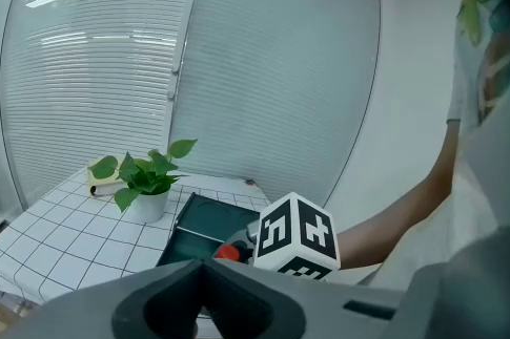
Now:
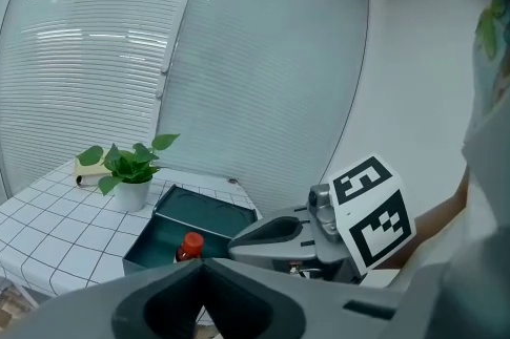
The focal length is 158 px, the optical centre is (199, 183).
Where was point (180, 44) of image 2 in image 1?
[189, 42]
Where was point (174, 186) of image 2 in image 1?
[193, 194]
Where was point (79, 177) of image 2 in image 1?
[93, 187]
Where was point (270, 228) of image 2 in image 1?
moved
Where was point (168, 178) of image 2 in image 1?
[185, 183]
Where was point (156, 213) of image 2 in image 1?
[177, 227]
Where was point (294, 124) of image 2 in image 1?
[312, 120]
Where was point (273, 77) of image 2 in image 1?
[289, 71]
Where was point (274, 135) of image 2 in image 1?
[292, 133]
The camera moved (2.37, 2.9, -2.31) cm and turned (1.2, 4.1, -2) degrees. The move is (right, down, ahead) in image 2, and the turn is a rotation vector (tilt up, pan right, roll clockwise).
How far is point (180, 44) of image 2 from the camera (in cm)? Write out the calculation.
Same point in image 1: (189, 42)
Lens distortion: too large to triangulate
Depth: about 55.5 cm
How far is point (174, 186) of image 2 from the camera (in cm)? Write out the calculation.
Same point in image 1: (193, 194)
Lens distortion: small
Corrected for the turn = (193, 194) rotated by (-1.2, -4.1, 2) degrees = (181, 197)
Disparity in y = 197 - 186 = 11 px
Pixels from centre = 197 - 183 = 14 px
Depth = (focal length * move down - pixels from centre * move ahead) / disparity = (158 * 2.9 - 14 * (-2.31)) / 11 = (458.2 - (-32.34)) / 11 = 490.54 / 11 = 44.6 cm
